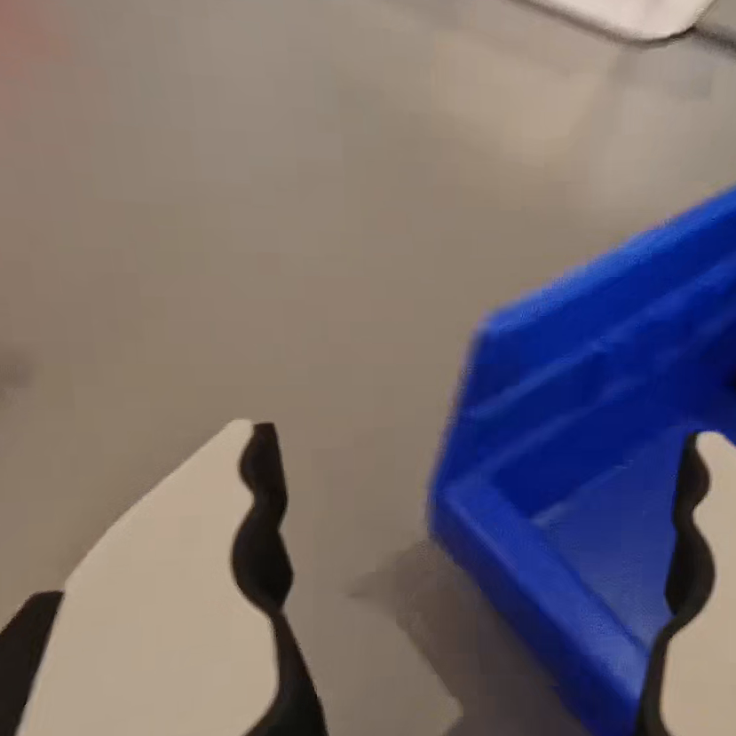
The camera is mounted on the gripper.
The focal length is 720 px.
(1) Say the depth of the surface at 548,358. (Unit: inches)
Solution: The surface at 548,358 sits about 7.1 in away.
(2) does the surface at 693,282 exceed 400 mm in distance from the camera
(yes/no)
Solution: no
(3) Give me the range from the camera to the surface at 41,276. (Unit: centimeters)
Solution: It's roughly 32.1 cm from the lens.
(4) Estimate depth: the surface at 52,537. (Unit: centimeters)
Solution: Looks like 24.3 cm.
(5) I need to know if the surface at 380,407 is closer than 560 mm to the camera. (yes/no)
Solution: yes
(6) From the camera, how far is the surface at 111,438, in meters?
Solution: I'd estimate 0.269 m.
